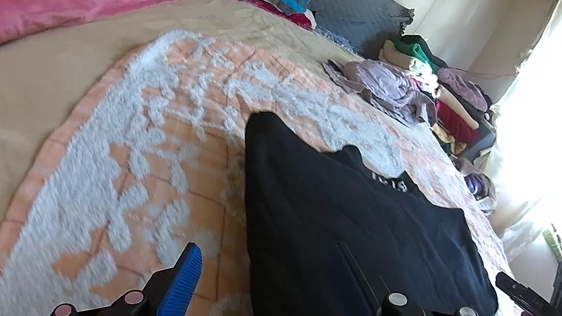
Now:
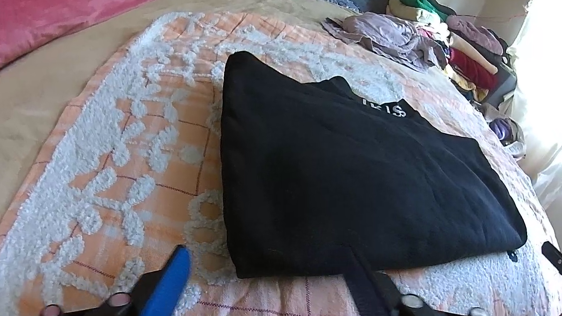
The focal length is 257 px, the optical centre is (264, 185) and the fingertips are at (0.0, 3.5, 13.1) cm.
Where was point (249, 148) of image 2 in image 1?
[278, 246]
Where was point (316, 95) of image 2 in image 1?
[334, 170]
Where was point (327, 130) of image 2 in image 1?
[346, 217]
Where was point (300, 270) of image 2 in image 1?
out of view
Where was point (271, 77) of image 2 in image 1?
[294, 146]
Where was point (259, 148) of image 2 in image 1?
[288, 246]
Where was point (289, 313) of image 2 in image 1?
out of view
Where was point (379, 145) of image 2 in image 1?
[391, 235]
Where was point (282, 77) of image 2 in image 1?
[303, 146]
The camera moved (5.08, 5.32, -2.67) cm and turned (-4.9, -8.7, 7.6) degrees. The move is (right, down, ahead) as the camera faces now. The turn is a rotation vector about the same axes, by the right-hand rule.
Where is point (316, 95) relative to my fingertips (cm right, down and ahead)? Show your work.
Match in image 1: (334, 170)
Lens distortion: small
With the camera's turn undone = (334, 170) rotated by (4.9, 8.7, -7.6) degrees = (375, 134)
Shift in x = 375 − 316 = 59 px
Pixels from centre = 375 − 264 = 111 px
Depth = (focal length × move right − pixels from centre × move ahead) / shift = (257 × 5.08 − 111 × (-2.67)) / 59 = (1305.56 − (-296.37)) / 59 = 1601.93 / 59 = 27.2 cm
Right of the camera ≈ 5.9 cm
Down from the camera ≈ -10.2 cm
Offset = (right, down, depth) − fingertips = (5.9, -10.2, 27.2) − (0.0, 3.5, 13.1) = (5.9, -13.7, 14.1) cm
Between the fingers? no
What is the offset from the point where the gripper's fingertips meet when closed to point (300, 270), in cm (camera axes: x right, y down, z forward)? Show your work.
Match in image 1: out of view, so can't triangulate
Depth ≈ 14.0 cm
Right of the camera ≈ 2.0 cm
Down from the camera ≈ 4.8 cm
Offset = (right, down, depth) − fingertips = (2.0, 4.8, 14.0) − (0.0, 3.5, 13.1) = (2.0, 1.3, 0.9) cm
Between the fingers? maybe
